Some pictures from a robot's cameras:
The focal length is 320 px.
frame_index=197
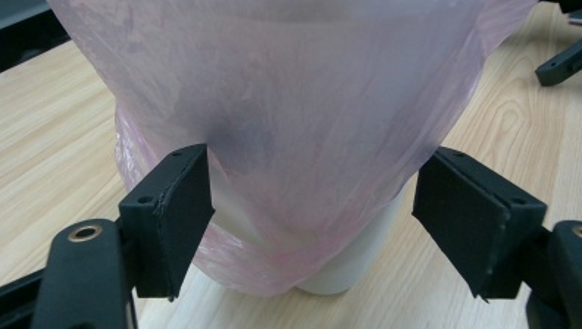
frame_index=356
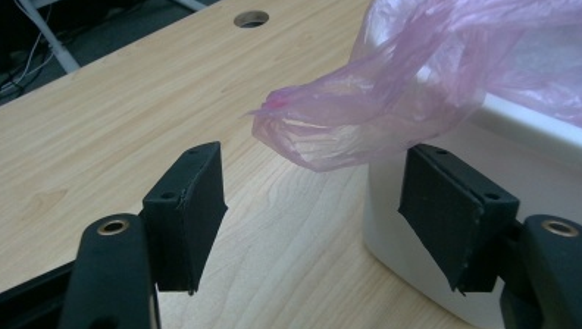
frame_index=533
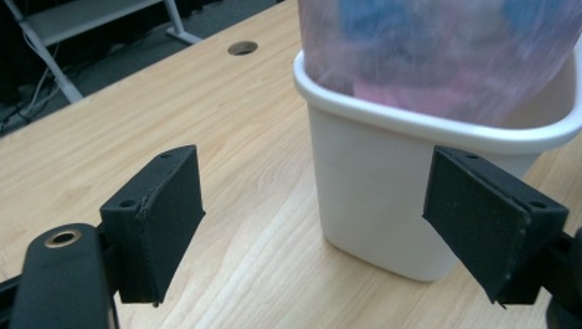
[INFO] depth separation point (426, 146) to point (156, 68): 14 inches
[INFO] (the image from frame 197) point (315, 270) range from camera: 5 inches
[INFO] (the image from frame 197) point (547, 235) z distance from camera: 3 inches
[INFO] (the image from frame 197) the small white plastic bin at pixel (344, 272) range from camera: 6 inches
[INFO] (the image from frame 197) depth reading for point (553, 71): 10 inches
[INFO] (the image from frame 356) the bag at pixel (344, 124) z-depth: 4 inches
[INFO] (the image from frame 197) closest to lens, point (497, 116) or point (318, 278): point (318, 278)
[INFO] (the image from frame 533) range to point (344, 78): 6 inches
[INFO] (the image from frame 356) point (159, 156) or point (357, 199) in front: point (357, 199)
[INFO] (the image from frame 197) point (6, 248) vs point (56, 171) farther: point (56, 171)
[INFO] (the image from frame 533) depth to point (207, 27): 83 inches
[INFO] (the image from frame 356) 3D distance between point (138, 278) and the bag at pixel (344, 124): 3 inches
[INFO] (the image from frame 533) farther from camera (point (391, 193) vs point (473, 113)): point (391, 193)
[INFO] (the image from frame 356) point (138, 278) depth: 2 inches
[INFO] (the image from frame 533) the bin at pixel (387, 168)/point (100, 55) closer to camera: the bin at pixel (387, 168)
